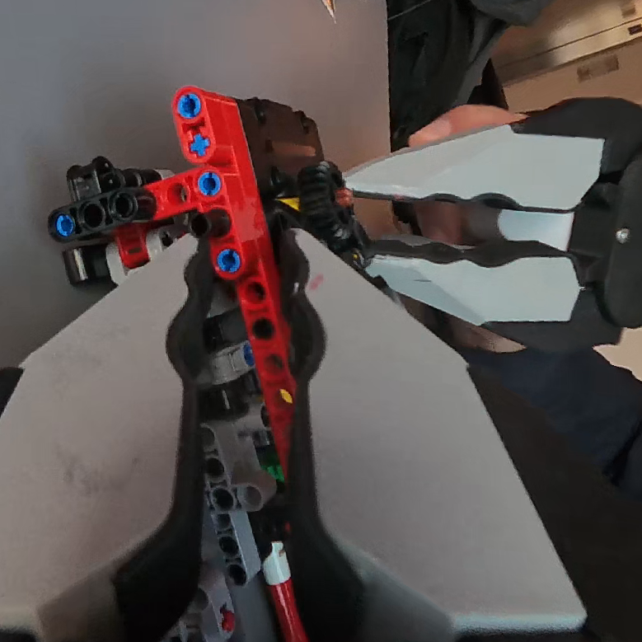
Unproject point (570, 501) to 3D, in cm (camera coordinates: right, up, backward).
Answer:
(2.8, -2.0, -8.0)

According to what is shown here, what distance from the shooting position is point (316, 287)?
0.370ft

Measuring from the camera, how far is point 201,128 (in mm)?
133

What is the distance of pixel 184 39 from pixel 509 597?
0.212m

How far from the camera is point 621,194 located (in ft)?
0.820

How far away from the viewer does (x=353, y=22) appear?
452mm

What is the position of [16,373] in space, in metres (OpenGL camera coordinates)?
(-0.043, -0.007, -0.090)

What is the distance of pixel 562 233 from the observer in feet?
0.868

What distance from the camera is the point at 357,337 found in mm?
102

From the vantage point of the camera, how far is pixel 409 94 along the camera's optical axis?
3.250 feet

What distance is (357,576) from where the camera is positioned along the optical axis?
0.229 feet

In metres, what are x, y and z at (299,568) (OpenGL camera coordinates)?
(-0.003, -0.029, -0.079)

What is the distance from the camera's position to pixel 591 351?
0.458 meters
